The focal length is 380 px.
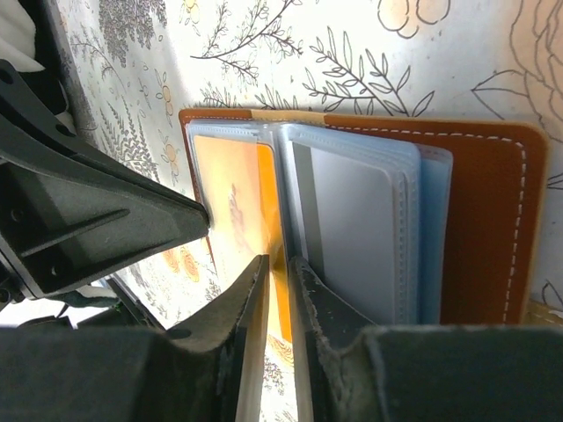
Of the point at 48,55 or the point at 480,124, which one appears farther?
the point at 48,55

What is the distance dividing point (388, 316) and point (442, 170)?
4.5 centimetres

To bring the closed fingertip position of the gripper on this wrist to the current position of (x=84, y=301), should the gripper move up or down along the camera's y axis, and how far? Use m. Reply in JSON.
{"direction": "down", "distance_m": 0.072}

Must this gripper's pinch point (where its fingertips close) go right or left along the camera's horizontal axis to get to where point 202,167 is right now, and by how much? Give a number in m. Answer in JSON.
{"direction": "left", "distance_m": 0.035}

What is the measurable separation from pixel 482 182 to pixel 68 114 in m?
0.46

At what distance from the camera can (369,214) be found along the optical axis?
10.5 cm

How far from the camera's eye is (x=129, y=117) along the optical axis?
0.897ft

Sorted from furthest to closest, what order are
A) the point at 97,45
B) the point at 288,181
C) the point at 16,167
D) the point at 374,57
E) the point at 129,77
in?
the point at 97,45
the point at 129,77
the point at 16,167
the point at 288,181
the point at 374,57

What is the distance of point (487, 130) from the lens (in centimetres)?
8.3

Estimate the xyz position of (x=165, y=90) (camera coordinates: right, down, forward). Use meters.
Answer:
(-0.064, -0.067, 0.210)

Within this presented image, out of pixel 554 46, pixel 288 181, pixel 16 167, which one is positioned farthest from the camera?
pixel 16 167

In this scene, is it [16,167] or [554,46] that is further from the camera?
[16,167]

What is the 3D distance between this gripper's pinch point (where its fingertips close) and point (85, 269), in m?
0.10

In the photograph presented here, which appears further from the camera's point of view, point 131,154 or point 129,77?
point 131,154

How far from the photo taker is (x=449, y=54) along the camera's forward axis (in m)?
0.09

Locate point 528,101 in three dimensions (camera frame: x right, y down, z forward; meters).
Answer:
(0.049, -0.022, 0.076)

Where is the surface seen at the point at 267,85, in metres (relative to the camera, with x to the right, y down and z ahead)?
(-0.005, -0.046, 0.139)

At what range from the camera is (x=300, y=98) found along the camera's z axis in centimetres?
12.8

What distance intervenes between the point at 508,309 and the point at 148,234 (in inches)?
5.64

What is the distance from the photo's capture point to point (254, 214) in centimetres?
15.1

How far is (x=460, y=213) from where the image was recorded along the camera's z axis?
0.304ft

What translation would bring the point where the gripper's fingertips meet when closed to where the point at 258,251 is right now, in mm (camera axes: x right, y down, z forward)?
(-9, -3, 10)

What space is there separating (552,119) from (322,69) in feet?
0.21

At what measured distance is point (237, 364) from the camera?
0.06 m

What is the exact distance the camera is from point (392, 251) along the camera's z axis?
0.10m

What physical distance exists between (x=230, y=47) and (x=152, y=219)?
0.08 metres

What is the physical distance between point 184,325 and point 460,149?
0.07 m
